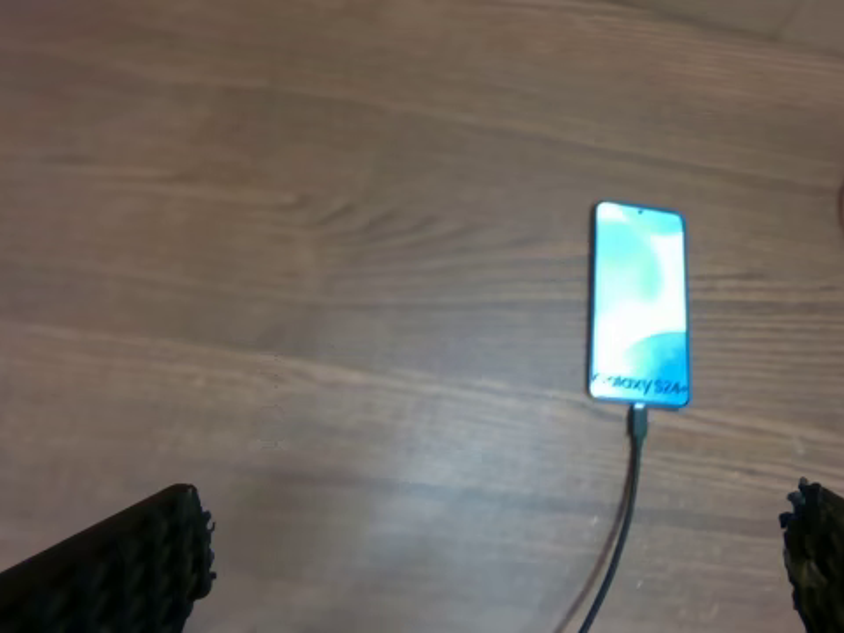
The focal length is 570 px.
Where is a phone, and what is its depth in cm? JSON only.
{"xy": [640, 282], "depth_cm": 43.5}
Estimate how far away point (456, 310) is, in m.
0.410
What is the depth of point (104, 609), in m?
0.071
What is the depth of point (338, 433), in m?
0.371
